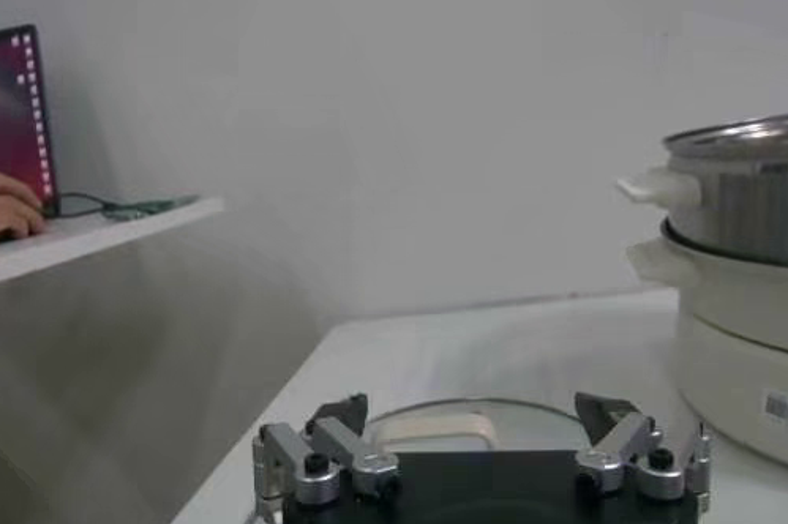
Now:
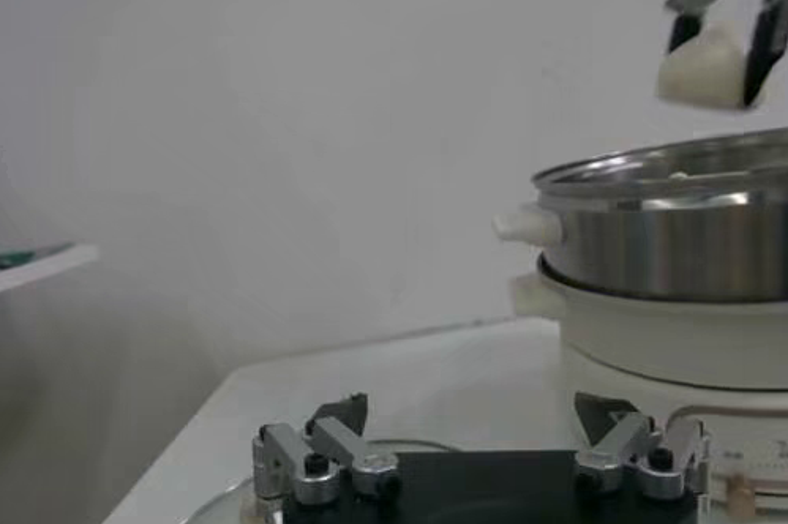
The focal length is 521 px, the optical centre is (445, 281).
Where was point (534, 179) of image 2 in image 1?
[665, 141]
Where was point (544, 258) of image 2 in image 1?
[668, 222]
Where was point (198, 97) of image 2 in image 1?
[317, 59]
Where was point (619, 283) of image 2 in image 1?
[764, 249]
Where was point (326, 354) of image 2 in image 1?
[423, 315]
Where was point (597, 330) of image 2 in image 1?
[730, 299]
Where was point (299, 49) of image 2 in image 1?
[415, 11]
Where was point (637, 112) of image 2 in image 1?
[768, 78]
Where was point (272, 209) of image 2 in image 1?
[380, 170]
